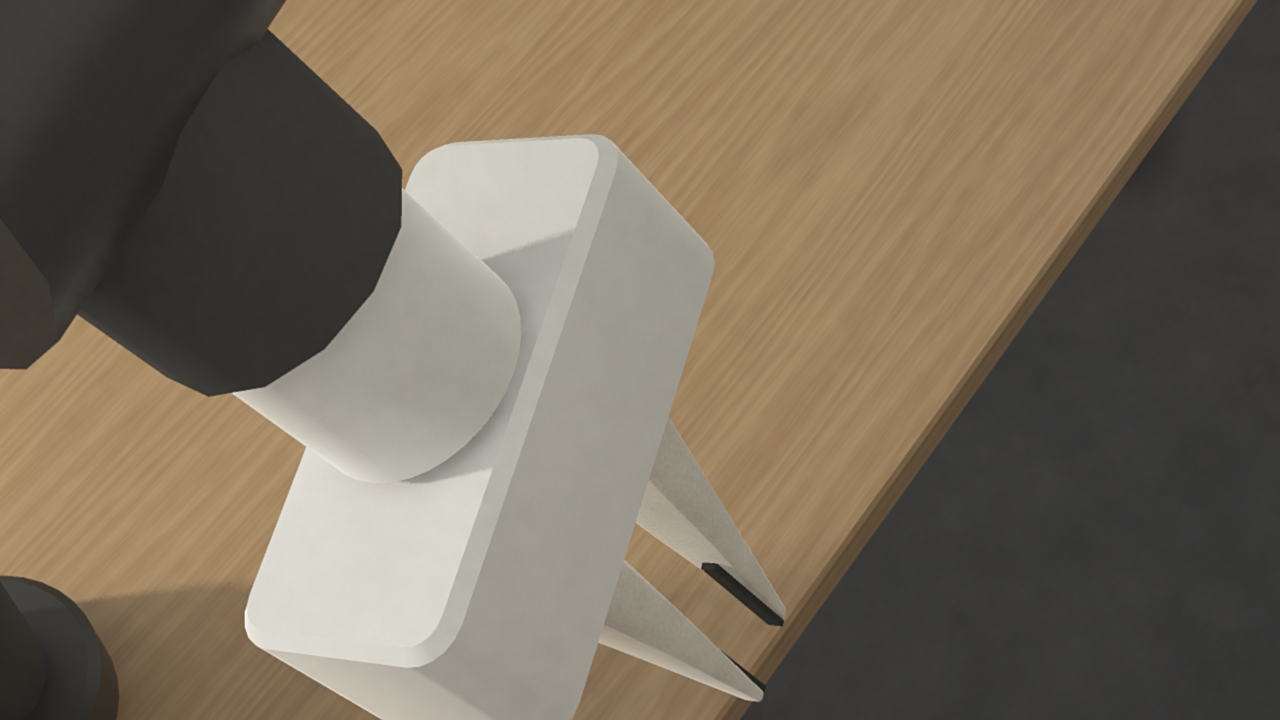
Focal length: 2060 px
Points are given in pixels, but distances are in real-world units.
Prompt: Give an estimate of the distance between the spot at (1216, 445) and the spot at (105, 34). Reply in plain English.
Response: A straight line from the spot at (1216, 445) to the spot at (105, 34) would be 63.6 in long.

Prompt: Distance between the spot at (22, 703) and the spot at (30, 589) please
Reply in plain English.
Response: The vector from the spot at (22, 703) to the spot at (30, 589) has a length of 2.1 in.

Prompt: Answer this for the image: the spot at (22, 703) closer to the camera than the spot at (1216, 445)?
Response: Yes

